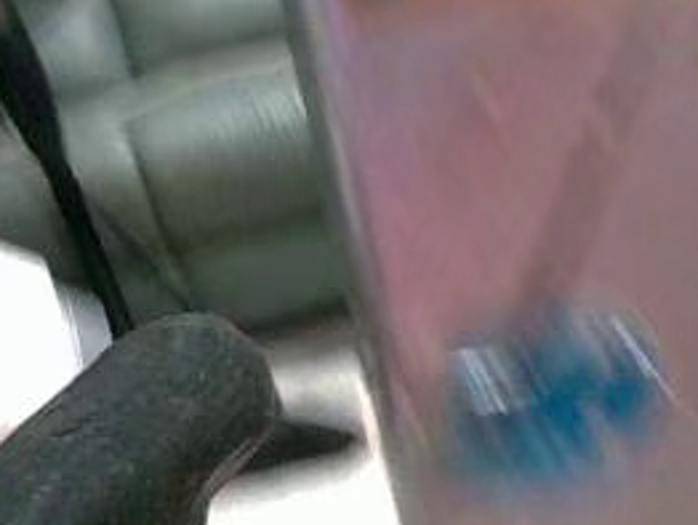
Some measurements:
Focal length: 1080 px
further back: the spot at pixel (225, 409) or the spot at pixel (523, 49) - the spot at pixel (523, 49)
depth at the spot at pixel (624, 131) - 252 mm
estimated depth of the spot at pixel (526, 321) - 260 mm
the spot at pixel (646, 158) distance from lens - 255 mm
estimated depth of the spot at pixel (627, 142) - 253 mm
